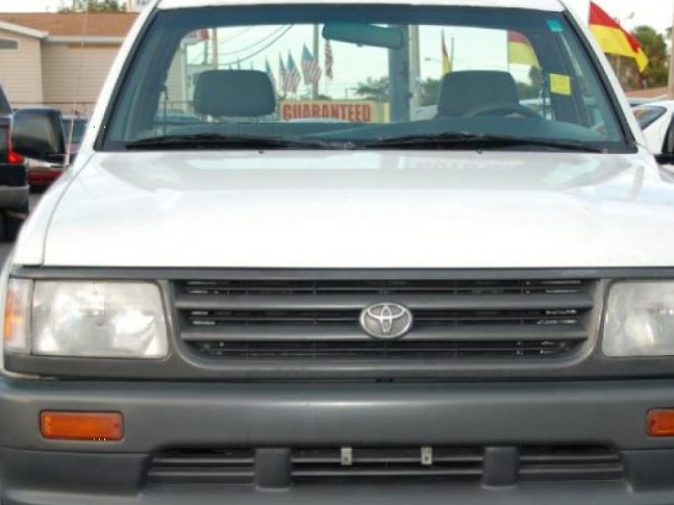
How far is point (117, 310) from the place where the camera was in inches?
117

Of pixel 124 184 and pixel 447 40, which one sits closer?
pixel 124 184

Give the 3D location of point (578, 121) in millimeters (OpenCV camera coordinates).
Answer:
(851, -463, 4292)

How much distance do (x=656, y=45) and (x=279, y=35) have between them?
2995 inches

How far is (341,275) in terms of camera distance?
292 cm

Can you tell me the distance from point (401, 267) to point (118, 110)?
1.65 metres

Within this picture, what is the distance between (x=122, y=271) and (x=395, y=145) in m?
1.25

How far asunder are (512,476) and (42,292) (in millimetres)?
1226

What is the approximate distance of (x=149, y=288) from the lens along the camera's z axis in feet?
9.75

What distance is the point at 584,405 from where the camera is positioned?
2865mm

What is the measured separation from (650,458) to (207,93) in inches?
83.2

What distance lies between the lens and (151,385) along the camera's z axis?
293 centimetres

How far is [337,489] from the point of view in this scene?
2.92 meters

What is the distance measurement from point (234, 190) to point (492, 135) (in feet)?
3.60

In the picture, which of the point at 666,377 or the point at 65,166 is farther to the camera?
the point at 65,166

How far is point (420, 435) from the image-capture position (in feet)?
9.35

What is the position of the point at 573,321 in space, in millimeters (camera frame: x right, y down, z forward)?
(582, 169, 2985)

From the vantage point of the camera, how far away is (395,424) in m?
2.85

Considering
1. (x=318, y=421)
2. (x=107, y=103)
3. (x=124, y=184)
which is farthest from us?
(x=107, y=103)

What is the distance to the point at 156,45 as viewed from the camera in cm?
449

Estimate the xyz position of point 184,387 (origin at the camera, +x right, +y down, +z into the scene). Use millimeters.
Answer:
(-363, 323, 2924)

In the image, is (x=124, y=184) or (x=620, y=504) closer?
(x=620, y=504)

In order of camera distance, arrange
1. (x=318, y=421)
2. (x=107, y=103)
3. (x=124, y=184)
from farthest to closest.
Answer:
(x=107, y=103)
(x=124, y=184)
(x=318, y=421)
